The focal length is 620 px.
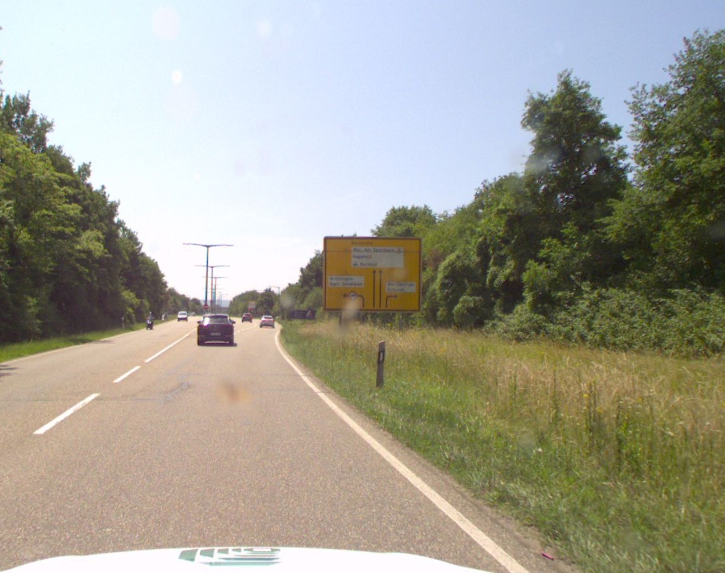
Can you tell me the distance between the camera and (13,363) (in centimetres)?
1765

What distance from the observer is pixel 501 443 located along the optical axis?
766cm

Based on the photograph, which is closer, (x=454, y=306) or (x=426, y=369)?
(x=426, y=369)

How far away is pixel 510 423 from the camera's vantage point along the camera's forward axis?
347 inches

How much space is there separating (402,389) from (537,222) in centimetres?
3273

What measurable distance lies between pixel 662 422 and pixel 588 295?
97.0 ft

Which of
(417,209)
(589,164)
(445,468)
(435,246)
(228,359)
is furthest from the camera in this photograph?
(417,209)

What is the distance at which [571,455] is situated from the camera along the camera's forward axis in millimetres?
6670

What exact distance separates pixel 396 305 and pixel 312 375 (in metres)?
11.6

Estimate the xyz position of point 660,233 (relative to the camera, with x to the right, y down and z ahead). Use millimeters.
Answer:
(13736, -2462, 34510)

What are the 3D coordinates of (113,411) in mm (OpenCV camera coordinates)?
(-3864, 1907, 8994)

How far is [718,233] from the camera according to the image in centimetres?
3079

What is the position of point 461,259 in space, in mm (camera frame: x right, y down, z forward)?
(6229, -1788, 46272)

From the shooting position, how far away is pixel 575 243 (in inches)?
1512

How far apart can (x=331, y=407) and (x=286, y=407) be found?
74cm

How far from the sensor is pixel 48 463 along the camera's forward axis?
224 inches

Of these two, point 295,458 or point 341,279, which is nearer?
point 295,458

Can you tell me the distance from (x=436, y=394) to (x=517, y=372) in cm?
218

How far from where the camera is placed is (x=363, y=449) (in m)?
7.11

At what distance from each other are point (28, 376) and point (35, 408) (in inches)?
224

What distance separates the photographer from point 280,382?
547 inches

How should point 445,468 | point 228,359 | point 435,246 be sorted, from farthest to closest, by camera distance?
point 435,246 → point 228,359 → point 445,468

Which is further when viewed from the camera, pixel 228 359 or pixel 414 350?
pixel 228 359
